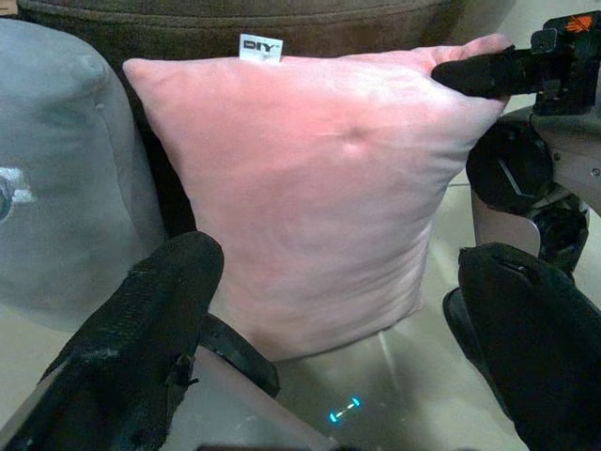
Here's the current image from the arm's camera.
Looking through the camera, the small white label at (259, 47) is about 10.9 in away.
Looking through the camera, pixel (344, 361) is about 22.3 in away.
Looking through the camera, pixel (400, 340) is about 23.1 in away.
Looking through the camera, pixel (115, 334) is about 2.3 in away.
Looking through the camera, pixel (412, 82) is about 11.3 in away.
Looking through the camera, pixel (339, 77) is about 10.9 in away.
